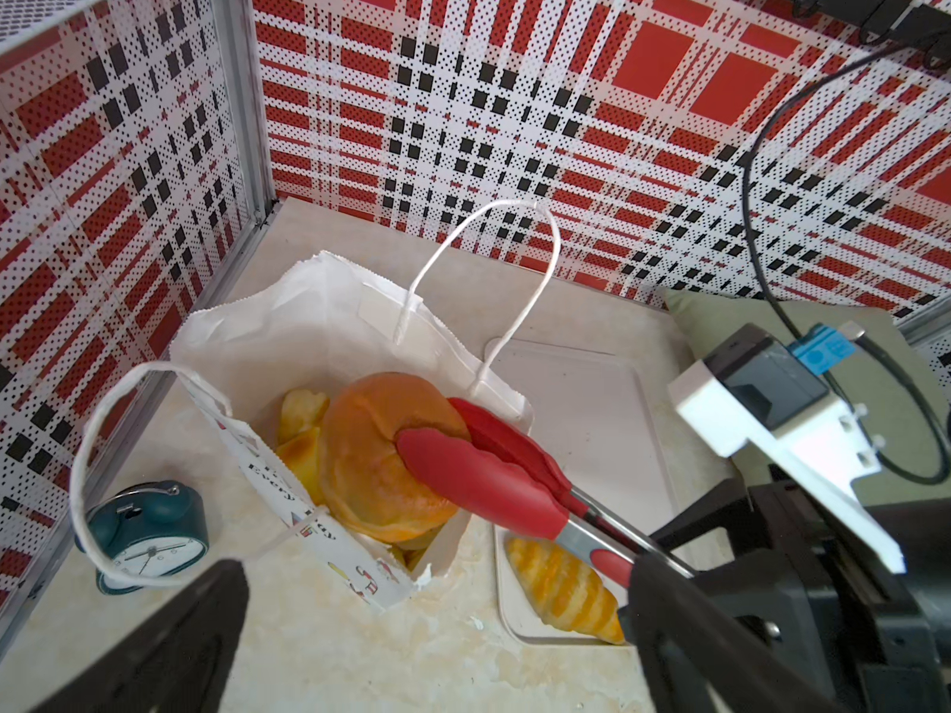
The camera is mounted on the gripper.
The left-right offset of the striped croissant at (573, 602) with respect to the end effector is 145 mm to the right.
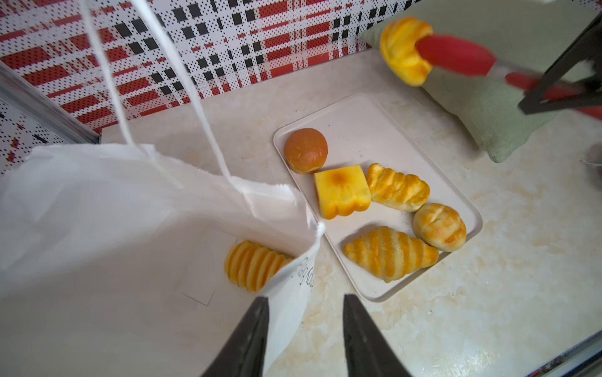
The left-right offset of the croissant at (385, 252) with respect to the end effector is 127 mm to the right.
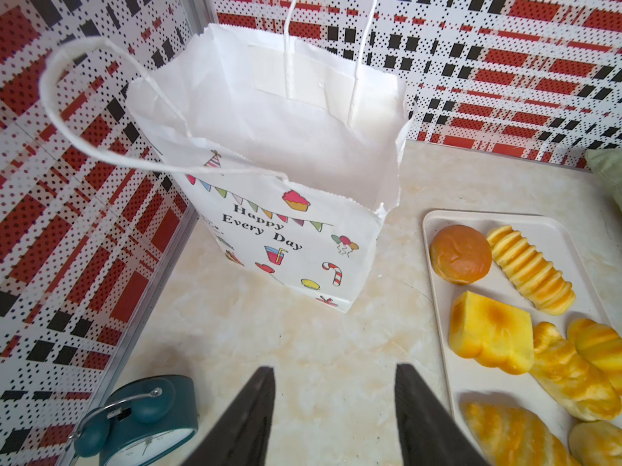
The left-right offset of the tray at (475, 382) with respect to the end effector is 194 mm to the right.
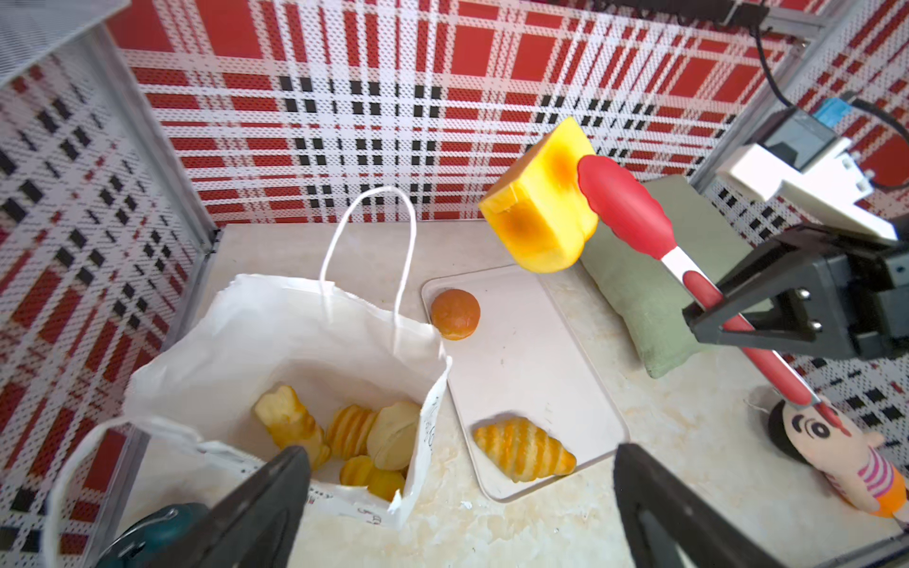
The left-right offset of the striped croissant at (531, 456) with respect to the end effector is 101 mm to the right.
